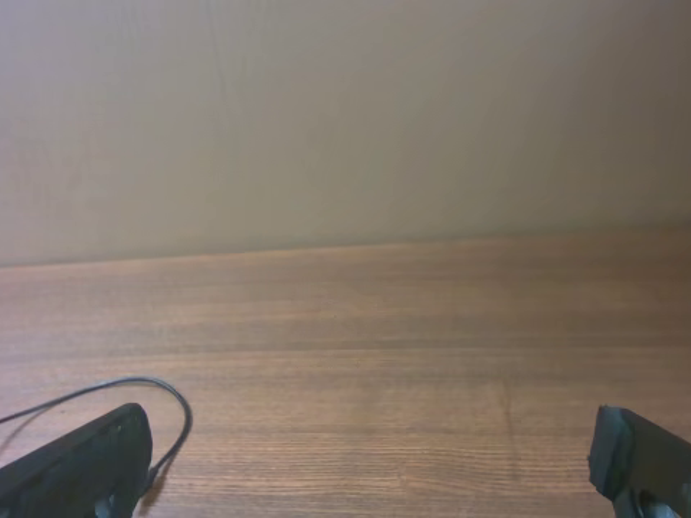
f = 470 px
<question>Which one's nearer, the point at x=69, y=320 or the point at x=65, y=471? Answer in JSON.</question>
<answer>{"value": "point at x=65, y=471"}</answer>
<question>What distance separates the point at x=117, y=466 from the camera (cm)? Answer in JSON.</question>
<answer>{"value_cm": 8.5}</answer>
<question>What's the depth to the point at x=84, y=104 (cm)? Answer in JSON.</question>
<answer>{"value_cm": 61.0}</answer>
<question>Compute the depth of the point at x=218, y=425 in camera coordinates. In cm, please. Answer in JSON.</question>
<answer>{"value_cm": 36.4}</answer>
